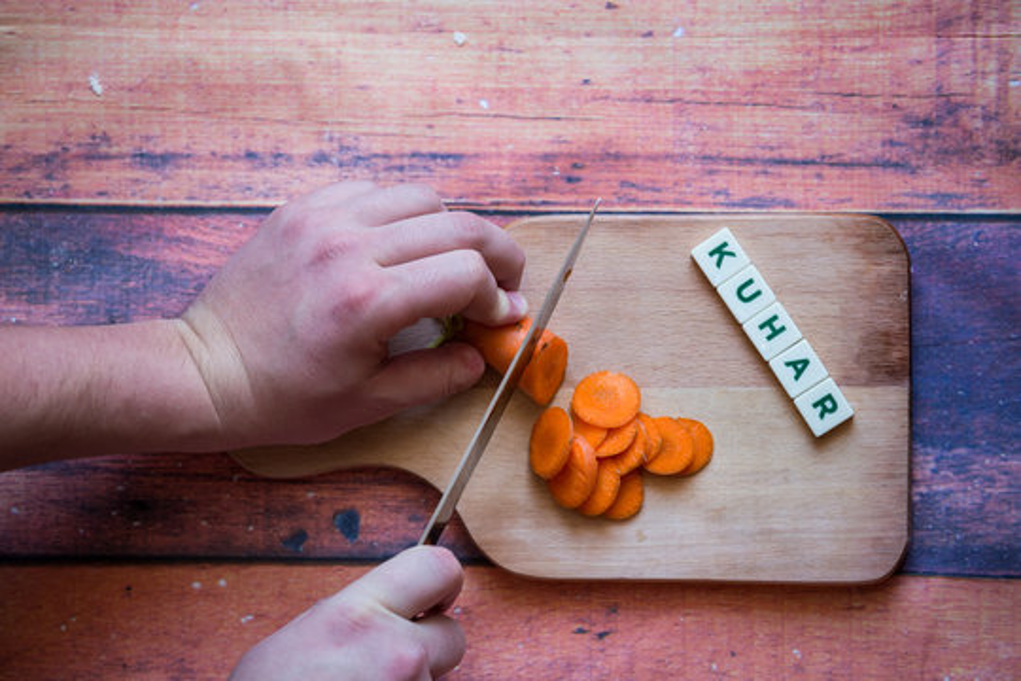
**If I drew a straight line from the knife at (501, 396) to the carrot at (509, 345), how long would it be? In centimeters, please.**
3 cm

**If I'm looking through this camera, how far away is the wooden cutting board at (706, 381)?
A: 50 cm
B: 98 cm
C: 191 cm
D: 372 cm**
A

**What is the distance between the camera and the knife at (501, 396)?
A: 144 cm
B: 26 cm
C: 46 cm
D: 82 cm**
C

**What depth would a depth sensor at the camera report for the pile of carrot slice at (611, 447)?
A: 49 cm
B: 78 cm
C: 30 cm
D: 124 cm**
A

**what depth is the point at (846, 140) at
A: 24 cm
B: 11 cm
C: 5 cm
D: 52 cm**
D

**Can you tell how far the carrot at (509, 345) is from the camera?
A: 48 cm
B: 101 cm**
A

